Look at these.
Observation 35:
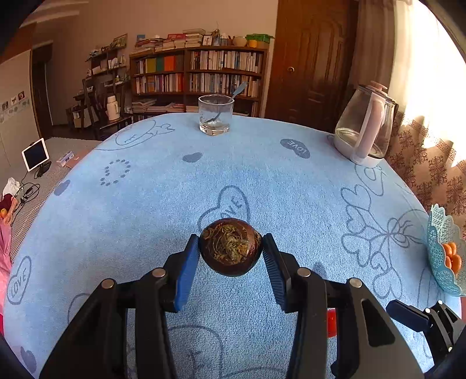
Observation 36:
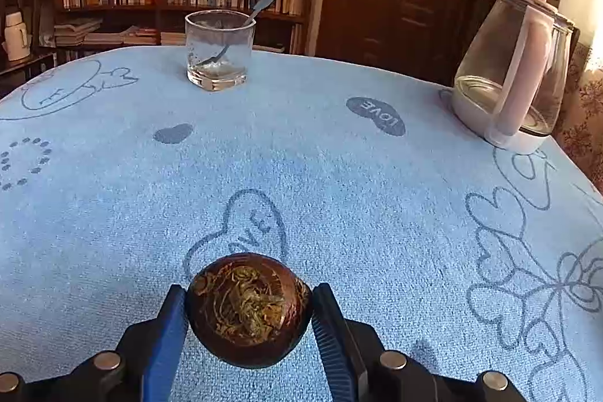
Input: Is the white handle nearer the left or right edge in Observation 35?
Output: right
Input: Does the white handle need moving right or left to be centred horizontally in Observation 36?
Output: left
